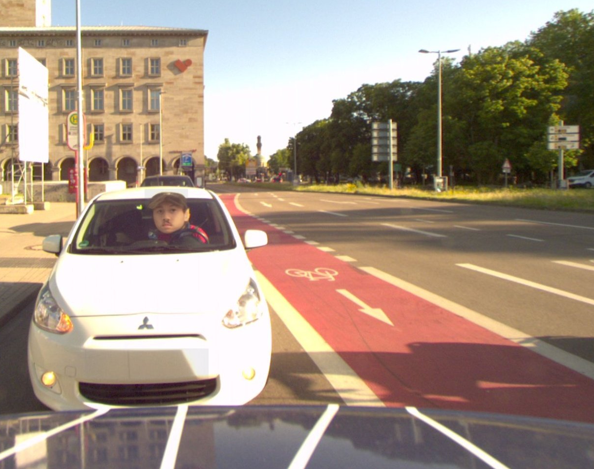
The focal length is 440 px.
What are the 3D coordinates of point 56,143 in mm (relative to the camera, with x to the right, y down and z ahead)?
(-29671, -11068, 48917)

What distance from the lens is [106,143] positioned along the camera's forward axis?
50.6 m

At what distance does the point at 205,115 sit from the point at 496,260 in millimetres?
49322

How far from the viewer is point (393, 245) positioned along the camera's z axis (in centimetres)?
1114

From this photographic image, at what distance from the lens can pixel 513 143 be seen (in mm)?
62406

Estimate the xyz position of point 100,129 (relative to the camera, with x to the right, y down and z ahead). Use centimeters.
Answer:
(-2699, -1417, 5541)

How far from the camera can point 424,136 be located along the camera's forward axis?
5929 cm

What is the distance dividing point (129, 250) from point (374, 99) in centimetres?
8022

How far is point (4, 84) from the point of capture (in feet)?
152

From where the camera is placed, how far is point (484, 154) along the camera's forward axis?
2275 inches

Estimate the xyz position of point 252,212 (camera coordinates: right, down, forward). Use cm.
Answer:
(-219, -102, 2036)

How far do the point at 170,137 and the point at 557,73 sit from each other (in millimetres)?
44675

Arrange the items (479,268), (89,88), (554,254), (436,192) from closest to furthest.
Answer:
(479,268), (554,254), (436,192), (89,88)

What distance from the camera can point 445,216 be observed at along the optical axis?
57.8ft

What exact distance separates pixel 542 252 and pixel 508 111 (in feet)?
186

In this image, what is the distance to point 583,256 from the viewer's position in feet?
32.7

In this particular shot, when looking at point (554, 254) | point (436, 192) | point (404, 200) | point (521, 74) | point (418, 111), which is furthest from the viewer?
point (418, 111)

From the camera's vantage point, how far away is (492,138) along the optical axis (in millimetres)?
62632

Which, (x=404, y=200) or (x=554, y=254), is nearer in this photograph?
(x=554, y=254)

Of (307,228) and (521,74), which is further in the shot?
(521,74)

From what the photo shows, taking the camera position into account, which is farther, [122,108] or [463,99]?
[463,99]

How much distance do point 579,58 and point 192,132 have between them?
190ft

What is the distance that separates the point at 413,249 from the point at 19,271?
7.93 m
